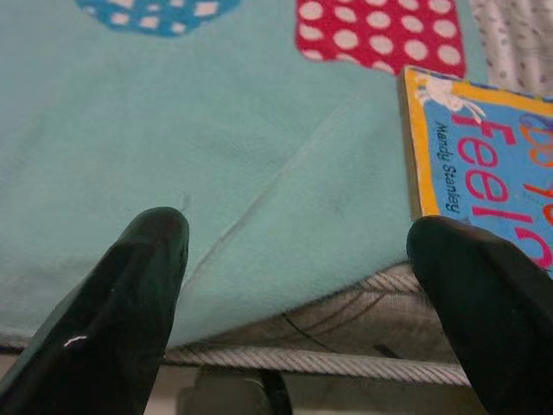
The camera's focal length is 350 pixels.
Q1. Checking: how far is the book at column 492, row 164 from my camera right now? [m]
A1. 0.217 m

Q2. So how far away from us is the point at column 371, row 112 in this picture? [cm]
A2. 23.0 cm

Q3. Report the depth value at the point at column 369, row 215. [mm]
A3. 188 mm

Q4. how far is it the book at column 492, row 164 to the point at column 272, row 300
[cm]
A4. 16.1 cm

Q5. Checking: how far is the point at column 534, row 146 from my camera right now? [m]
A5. 0.232 m

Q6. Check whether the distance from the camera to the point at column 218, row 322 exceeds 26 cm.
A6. Nope

